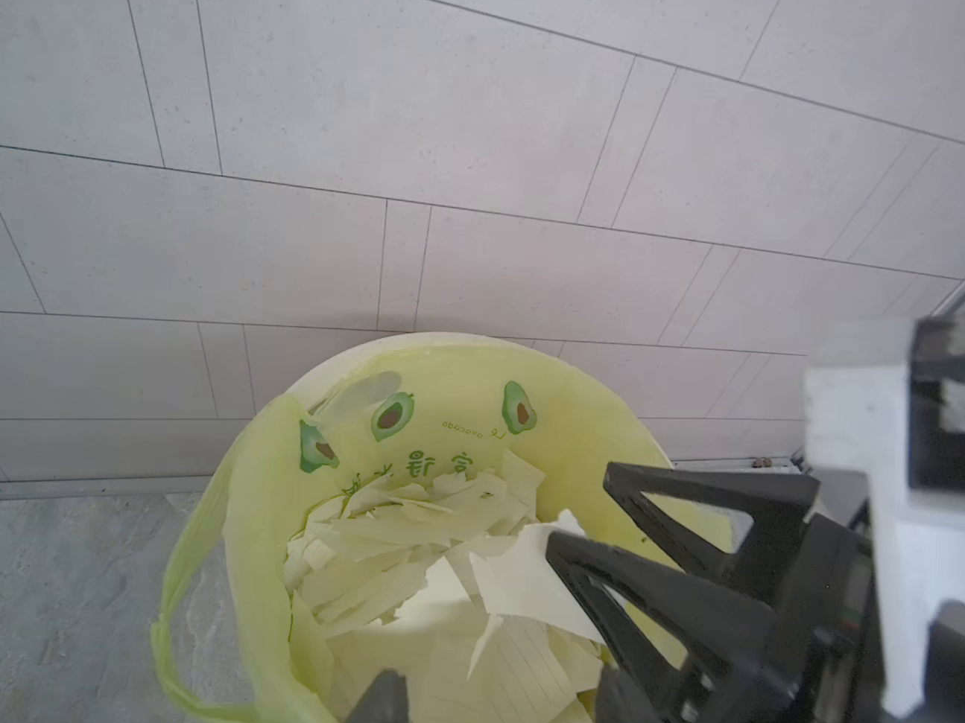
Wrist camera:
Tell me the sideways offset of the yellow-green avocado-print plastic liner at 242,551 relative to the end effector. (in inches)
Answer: Something like 5.2 in left.
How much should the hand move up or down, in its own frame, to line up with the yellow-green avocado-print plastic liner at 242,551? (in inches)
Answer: It's 3.5 in down.
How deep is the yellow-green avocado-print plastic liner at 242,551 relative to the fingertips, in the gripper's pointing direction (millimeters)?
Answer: About 131 mm, forward only.
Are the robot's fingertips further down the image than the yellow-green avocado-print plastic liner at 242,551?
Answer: Yes.
